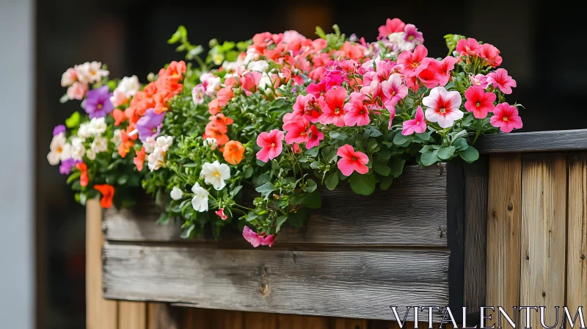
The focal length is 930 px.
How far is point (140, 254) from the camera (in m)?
1.599
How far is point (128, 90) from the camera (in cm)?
165.7
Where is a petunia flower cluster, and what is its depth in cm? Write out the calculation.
Position in the image: (279, 125)
Edge pixels: (48, 158), (513, 84)
Size in the image = sqrt((513 - 48)^2 + (158 - 84)^2) = 471 px
Real size: about 73.5 cm
Depth = focal length * real size / size in the image = 930 * 73.5 / 471 = 145.1 cm
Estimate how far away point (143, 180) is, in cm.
154.2
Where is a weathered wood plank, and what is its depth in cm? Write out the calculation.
Position in the image: (333, 220)
Edge pixels: (107, 232), (445, 208)
Size in the image = sqrt((445 - 107)^2 + (232 - 208)^2) = 339 px
Real size: about 50.2 cm
Depth = focal length * real size / size in the image = 930 * 50.2 / 339 = 137.7 cm
